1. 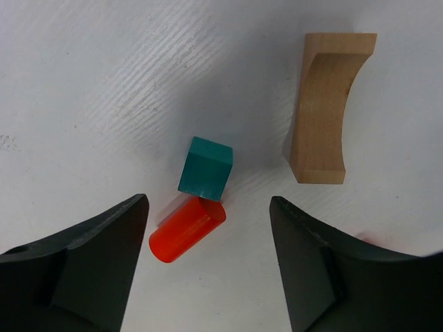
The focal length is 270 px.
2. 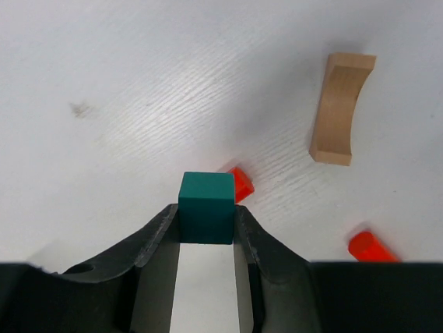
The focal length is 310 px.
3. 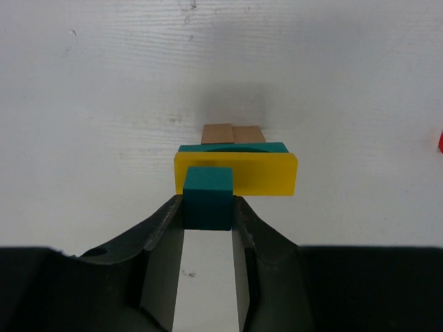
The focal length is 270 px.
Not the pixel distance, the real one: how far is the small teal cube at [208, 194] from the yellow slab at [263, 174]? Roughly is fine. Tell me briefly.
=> 5 cm or so.
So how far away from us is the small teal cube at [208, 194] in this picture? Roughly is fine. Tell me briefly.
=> Looks like 13 cm.
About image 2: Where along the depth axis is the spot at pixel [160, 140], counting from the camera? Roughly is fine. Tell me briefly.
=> Depth: 25 cm.
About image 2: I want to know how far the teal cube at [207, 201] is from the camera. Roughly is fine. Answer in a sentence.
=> It's roughly 13 cm from the lens.
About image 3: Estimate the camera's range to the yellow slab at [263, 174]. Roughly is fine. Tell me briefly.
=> Roughly 16 cm.
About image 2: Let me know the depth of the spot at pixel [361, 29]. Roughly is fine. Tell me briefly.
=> 21 cm.
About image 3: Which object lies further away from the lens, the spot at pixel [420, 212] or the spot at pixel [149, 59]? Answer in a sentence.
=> It would be the spot at pixel [420, 212].
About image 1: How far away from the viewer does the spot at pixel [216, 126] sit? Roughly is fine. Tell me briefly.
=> Close to 16 cm.
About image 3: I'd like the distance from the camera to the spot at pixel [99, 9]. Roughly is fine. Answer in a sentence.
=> That's 20 cm.
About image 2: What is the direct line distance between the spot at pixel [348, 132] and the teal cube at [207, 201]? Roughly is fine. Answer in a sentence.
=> The distance is about 14 cm.
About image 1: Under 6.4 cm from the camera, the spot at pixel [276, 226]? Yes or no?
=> No.
